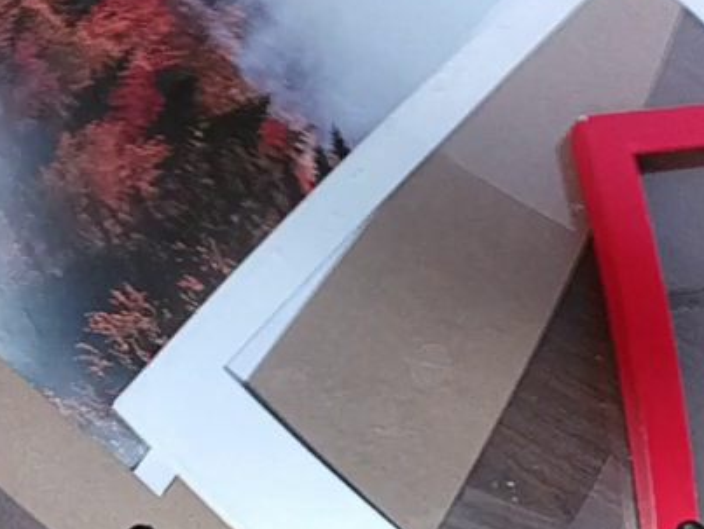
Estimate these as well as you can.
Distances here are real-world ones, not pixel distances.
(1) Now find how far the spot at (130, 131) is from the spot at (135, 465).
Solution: ~0.158 m
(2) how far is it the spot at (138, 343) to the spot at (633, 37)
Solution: ~0.290 m
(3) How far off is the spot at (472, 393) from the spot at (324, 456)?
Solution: ~0.069 m
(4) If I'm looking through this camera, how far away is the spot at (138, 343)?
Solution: ~0.257 m
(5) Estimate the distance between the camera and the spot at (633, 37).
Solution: ~0.272 m
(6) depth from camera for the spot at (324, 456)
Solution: ~0.243 m
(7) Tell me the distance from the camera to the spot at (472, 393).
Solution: ~0.244 m
